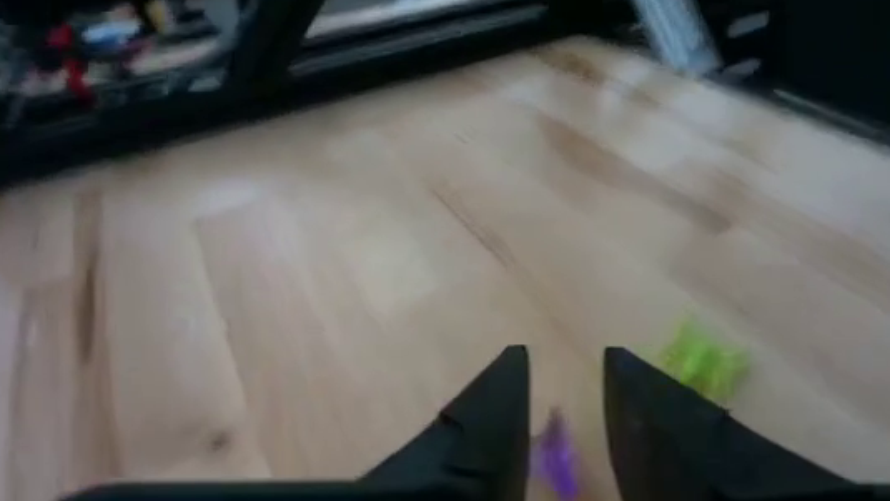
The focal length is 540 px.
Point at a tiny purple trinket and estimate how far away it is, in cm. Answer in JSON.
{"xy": [553, 448], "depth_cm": 13.4}
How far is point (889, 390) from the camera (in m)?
0.146
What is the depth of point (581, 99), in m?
0.303
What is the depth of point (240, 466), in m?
0.137
